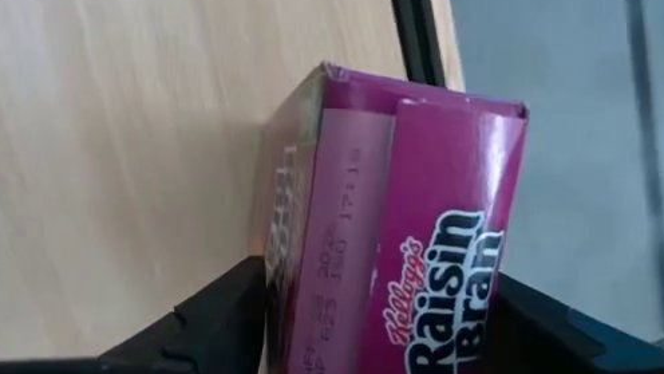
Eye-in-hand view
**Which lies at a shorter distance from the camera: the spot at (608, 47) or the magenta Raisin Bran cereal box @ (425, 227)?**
the magenta Raisin Bran cereal box @ (425, 227)

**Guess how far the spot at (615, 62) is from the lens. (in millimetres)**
1448 millimetres

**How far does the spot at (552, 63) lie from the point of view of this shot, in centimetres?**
137 centimetres

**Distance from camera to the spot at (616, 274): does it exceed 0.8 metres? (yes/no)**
yes

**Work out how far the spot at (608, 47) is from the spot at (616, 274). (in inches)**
30 inches

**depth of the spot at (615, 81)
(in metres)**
1.45 metres

